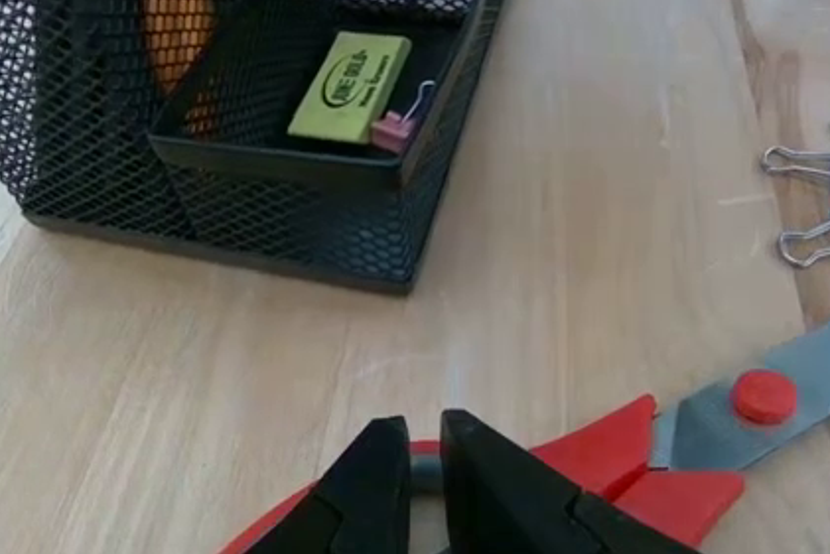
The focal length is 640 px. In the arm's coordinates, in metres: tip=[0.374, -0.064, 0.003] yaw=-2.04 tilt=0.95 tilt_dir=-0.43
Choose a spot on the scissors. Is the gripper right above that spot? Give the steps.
Scissors: pixel (750, 395)
Where the gripper would land: (417, 473)
Offset right in the image ≈ 0.063 m
Offset up in the image ≈ 0.010 m
Image right, in the arm's axes = (cos(yaw), sin(yaw)) = (cos(-2.04), sin(-2.04)) = (-0.452, -0.892)
Image up, in the arm's axes = (-sin(yaw), cos(yaw)) = (0.892, -0.452)
Move = offset right × image right + offset up × image up = 0.063 × (-0.452, -0.892) + 0.010 × (0.892, -0.452) = (-0.020, -0.061) m
New position = tip + move = (0.374, -0.064) + (-0.020, -0.061) = (0.354, -0.125) m
Distance to move = √((-0.020)² + (-0.061)²) = 0.064 m
Lined up (within 0.02 m)? 0.064 ≥ 0.02, so no
